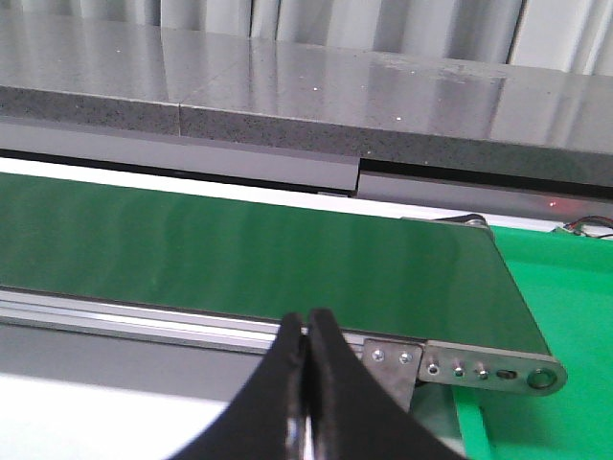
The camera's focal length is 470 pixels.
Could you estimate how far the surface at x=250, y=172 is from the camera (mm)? 592 mm
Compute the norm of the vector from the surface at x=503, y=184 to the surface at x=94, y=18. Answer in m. 0.947 m
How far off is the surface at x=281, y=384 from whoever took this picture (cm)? 8.0 cm
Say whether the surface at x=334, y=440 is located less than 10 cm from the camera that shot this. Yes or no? yes
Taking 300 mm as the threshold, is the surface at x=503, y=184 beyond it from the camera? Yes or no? yes
